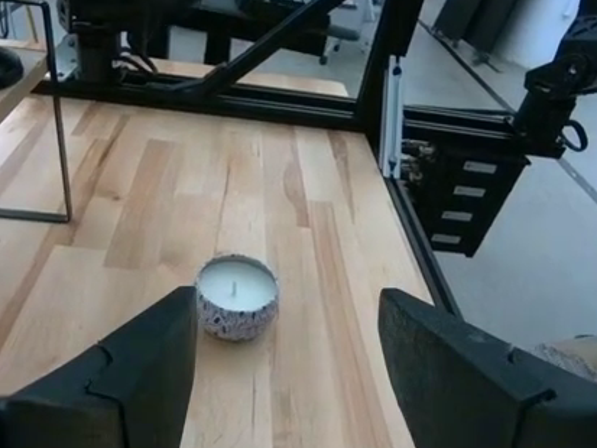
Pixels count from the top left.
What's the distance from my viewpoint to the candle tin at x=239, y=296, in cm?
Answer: Around 32.2 centimetres
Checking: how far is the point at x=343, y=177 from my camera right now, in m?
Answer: Around 0.544 metres
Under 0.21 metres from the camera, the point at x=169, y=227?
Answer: No
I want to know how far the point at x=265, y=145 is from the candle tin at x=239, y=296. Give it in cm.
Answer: Around 28.7 centimetres
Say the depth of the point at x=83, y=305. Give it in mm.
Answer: Around 324 millimetres
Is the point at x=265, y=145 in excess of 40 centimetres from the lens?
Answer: Yes
